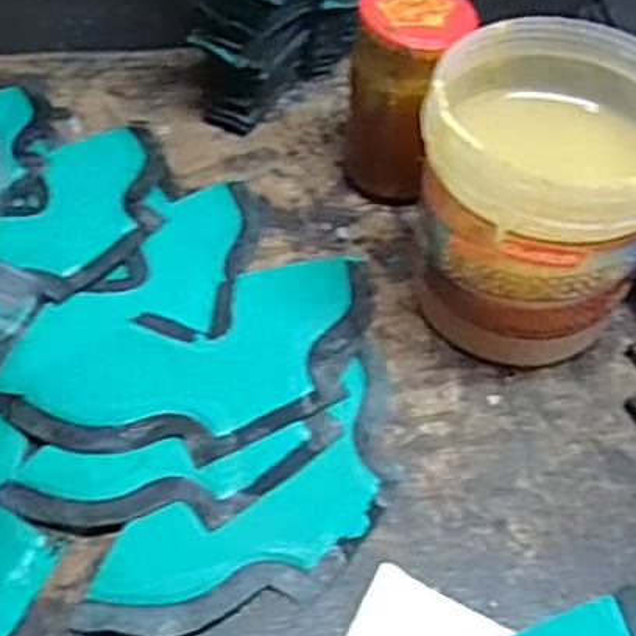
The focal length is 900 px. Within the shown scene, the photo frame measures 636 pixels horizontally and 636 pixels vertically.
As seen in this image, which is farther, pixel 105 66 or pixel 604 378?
pixel 105 66

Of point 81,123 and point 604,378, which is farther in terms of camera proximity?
point 81,123

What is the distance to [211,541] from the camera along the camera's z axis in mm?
387

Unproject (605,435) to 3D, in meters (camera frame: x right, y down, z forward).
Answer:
(0.140, 0.057, 0.436)

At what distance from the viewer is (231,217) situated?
0.507 m

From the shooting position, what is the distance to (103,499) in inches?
15.56

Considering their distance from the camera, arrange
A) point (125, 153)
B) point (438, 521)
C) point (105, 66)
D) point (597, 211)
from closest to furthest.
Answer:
point (597, 211), point (438, 521), point (125, 153), point (105, 66)

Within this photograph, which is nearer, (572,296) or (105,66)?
(572,296)

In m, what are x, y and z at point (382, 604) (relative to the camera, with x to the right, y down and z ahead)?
(0.026, 0.113, 0.355)

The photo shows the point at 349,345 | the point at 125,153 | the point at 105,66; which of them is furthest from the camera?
the point at 105,66

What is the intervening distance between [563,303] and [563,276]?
0.060 feet

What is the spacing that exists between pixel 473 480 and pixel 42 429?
200 mm

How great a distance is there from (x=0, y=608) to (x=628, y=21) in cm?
49.1

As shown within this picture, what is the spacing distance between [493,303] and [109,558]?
207 millimetres

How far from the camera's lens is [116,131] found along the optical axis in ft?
1.817

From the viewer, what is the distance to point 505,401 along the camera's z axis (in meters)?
0.446

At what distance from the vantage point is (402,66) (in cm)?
45.1

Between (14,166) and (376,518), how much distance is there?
288 mm

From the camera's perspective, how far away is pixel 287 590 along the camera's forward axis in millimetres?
377

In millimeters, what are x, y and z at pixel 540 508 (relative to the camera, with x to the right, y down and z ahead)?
(102, 87, 410)

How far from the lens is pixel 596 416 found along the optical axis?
1.455 ft

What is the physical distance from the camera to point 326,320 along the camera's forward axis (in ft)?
1.518

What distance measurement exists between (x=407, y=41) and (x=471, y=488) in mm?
217
